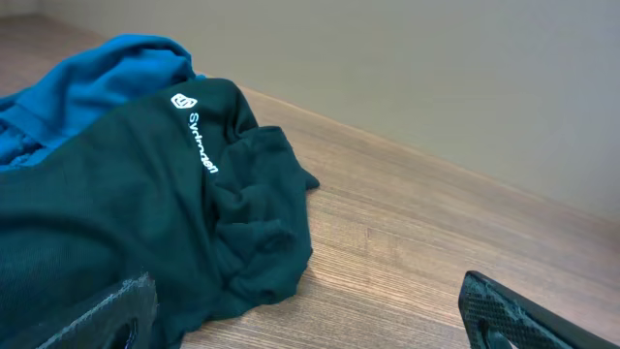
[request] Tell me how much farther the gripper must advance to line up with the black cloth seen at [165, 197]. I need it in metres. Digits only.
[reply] 0.133
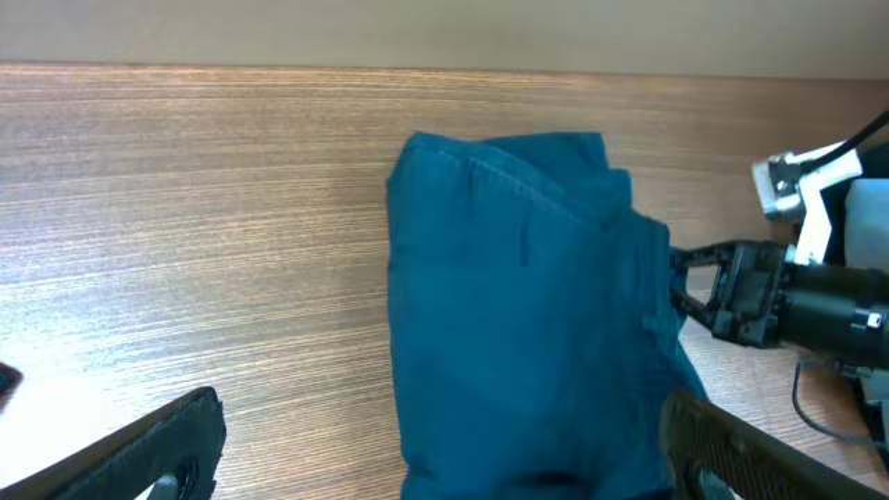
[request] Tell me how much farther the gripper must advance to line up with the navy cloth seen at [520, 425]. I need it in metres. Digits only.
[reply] 0.157
